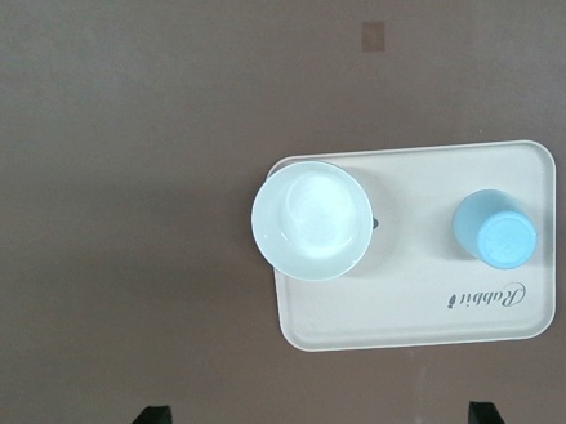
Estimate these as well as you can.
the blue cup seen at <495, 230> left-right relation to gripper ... right
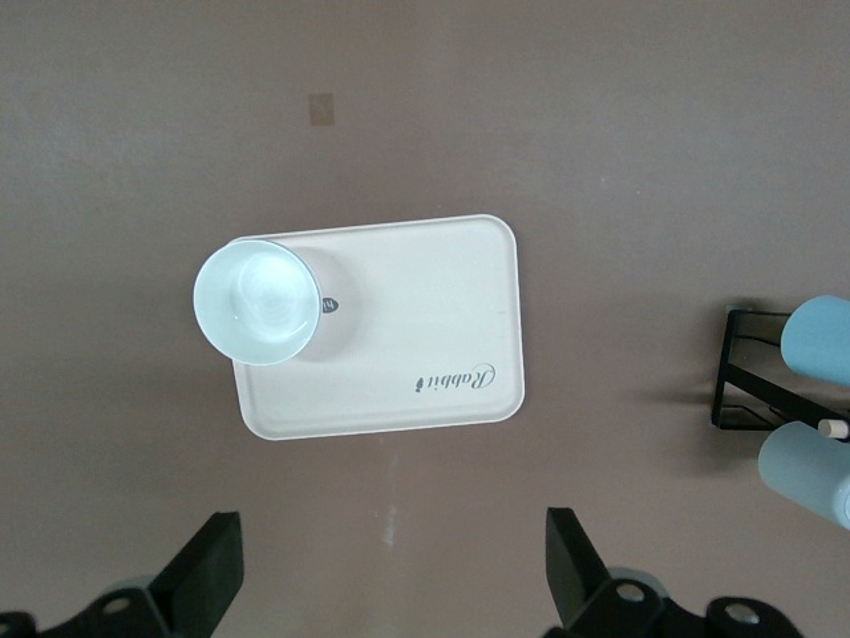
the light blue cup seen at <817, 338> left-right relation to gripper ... right
